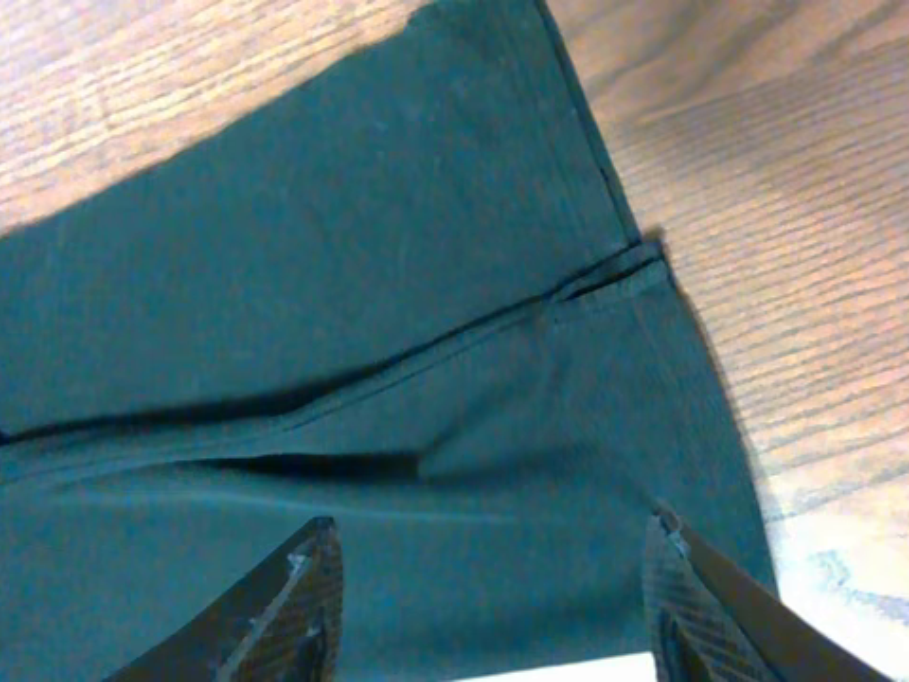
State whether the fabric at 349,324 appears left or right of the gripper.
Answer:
left
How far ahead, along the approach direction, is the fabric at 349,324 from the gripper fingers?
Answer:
7.2 inches
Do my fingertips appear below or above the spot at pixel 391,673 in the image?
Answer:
above
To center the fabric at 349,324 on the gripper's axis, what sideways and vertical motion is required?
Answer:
2.5 inches to the left; 1.5 inches down
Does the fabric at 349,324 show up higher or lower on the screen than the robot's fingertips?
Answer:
higher
